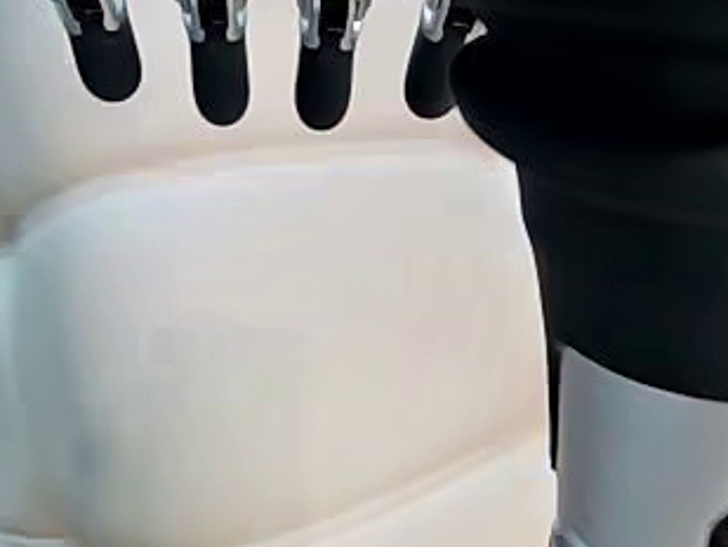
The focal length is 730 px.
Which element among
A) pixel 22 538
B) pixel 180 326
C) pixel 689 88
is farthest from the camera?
pixel 22 538

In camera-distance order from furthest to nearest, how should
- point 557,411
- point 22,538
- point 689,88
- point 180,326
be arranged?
point 22,538, point 180,326, point 557,411, point 689,88

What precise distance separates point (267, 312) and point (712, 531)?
257mm

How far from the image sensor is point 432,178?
38.2cm

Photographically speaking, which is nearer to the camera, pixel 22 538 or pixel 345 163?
pixel 345 163

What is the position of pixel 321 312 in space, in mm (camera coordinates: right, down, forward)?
(-19, 17, 325)

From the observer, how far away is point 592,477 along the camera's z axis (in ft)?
0.234

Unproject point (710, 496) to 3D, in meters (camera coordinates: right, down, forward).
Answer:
(0.028, 0.018, 0.066)

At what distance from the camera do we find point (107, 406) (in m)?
0.342

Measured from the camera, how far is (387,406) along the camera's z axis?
0.339 meters

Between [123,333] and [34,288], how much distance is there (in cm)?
8.5

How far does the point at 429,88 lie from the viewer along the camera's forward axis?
6.51 inches

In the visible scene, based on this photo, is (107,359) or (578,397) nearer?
(578,397)

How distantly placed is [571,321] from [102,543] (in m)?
0.361

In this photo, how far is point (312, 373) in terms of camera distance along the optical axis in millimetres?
320

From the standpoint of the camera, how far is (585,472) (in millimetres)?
72

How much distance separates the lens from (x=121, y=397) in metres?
0.334

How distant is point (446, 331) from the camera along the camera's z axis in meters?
0.369

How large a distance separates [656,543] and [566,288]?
0.97 inches

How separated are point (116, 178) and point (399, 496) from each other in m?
0.189

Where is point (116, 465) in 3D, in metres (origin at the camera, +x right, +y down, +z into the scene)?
(-0.119, 0.092, 0.344)
